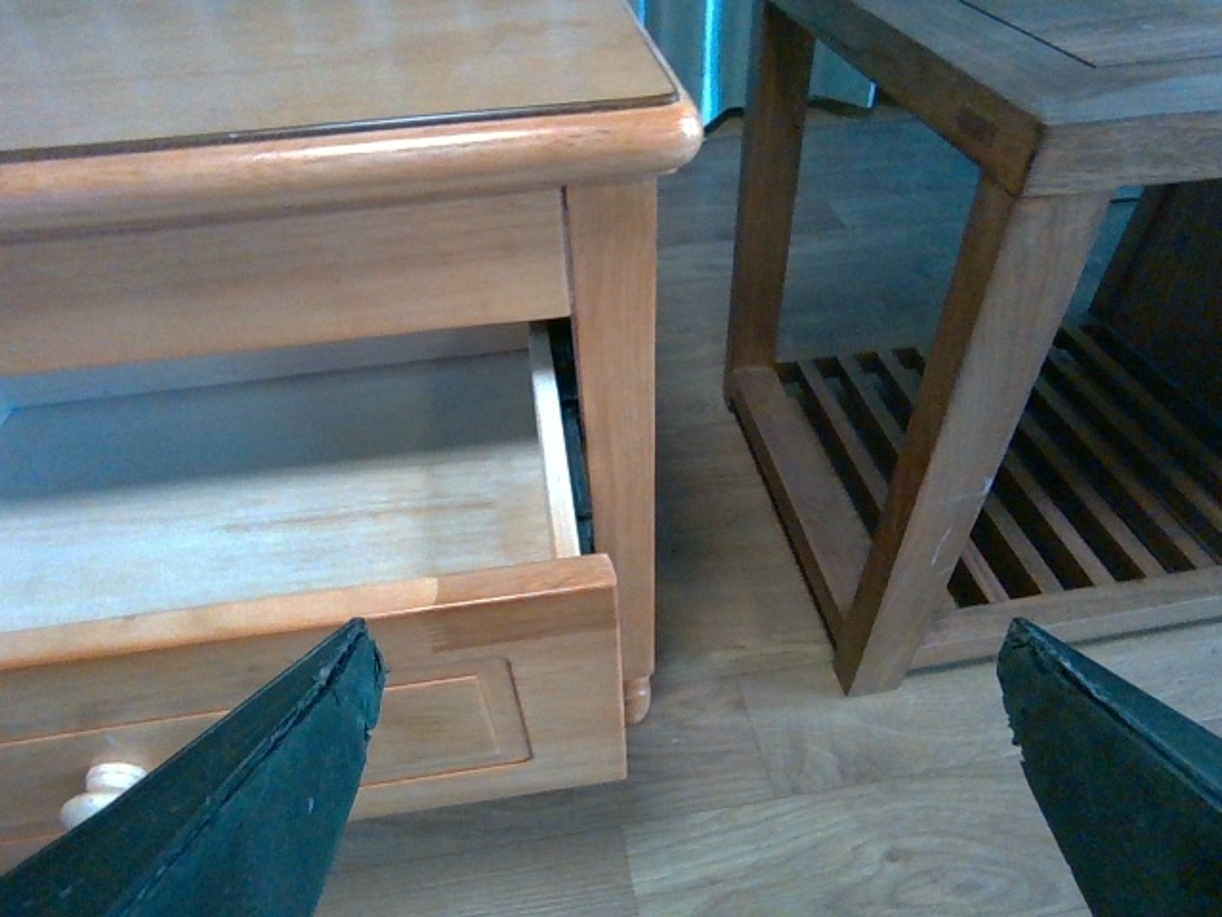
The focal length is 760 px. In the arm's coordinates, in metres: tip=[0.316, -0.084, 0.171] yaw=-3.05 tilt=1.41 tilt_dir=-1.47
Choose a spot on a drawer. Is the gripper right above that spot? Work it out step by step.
Drawer: pixel (480, 652)
Going straight down, the gripper lands: below the picture
Offset right in the picture ≈ -0.058 m
Offset up in the picture ≈ 0.091 m
Picture right, in the arm's axes = (cos(yaw), sin(yaw)) = (cos(-3.05), sin(-3.05)) = (-0.996, -0.091)
Picture up, in the arm's axes = (-sin(yaw), cos(yaw)) = (0.091, -0.996)
Move = offset right × picture right + offset up × picture up = -0.058 × (-0.996, -0.091) + 0.091 × (0.091, -0.996) = (0.066, -0.085) m
New position = tip + move = (0.316, -0.084) + (0.066, -0.085) = (0.382, -0.169) m
Length of the move = √(0.066² + (-0.085)²) = 0.108 m
Lined up (within 0.02 m)? 0.108 ≥ 0.02, so no
